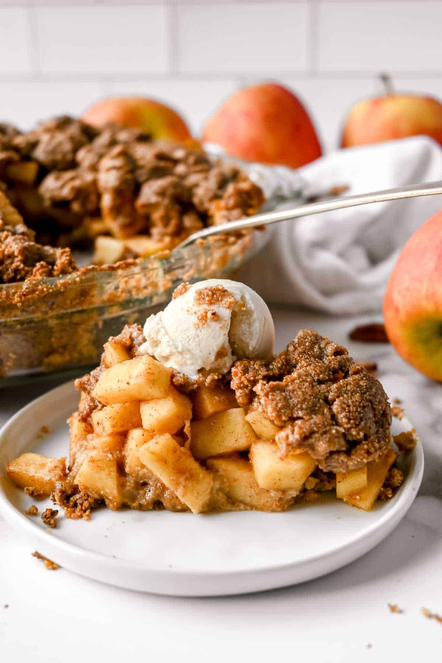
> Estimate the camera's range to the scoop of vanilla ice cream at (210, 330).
Roughly 15.6 inches
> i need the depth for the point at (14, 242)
Roughly 18.1 inches
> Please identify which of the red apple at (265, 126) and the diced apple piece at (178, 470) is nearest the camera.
The diced apple piece
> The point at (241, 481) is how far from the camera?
Roughly 15.2 inches
